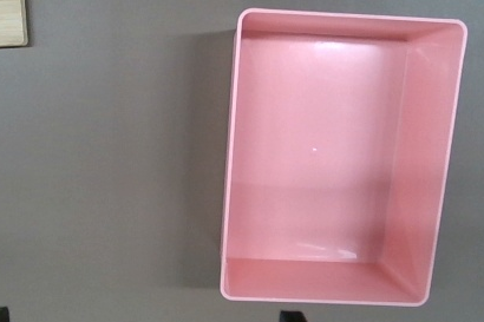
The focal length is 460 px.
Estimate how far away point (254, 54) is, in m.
0.569
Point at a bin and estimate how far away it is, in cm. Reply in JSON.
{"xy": [329, 157], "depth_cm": 59.1}
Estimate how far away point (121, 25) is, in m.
0.563
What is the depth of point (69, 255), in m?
0.612
